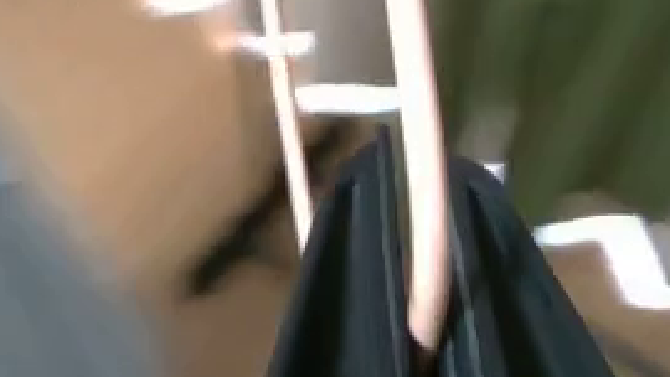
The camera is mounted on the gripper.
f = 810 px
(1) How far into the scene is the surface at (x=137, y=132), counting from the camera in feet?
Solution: 4ft
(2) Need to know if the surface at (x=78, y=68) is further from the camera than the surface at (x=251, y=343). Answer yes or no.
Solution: Yes
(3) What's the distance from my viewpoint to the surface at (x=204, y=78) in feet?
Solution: 4ft
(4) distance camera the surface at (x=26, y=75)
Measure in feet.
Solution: 4ft
